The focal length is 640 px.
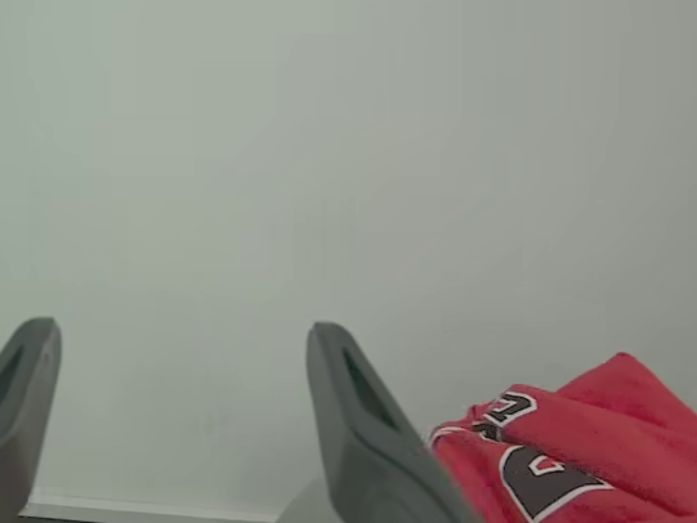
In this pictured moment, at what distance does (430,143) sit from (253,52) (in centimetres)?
17.9

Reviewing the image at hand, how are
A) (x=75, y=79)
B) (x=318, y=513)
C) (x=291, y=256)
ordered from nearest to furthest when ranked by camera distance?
1. (x=318, y=513)
2. (x=75, y=79)
3. (x=291, y=256)

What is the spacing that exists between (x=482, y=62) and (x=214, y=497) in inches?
21.38

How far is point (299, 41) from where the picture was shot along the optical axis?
0.56m

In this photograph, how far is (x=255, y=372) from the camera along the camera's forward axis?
67.3 cm

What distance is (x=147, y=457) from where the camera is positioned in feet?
2.29

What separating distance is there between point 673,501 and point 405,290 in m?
0.38

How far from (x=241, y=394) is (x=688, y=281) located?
44.9cm

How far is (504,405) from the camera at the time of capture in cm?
37.3

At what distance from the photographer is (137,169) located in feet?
1.91

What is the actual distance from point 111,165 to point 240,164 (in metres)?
0.12

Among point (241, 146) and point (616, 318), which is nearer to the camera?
point (241, 146)

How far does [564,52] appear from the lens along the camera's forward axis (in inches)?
23.42

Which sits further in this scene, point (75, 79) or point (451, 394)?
point (451, 394)

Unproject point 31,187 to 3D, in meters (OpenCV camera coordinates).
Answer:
(-0.307, -0.076, 0.573)

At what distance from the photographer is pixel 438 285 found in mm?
659

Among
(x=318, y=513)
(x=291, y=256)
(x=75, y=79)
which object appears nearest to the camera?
(x=318, y=513)

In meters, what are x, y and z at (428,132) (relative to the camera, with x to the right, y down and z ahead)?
(0.067, -0.116, 0.605)

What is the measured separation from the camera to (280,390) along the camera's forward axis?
68.4 cm

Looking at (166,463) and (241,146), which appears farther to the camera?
(166,463)

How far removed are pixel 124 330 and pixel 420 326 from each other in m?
0.31

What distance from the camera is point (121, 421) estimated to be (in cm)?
67.6

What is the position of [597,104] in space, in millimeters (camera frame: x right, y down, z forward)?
(208, -134, 614)
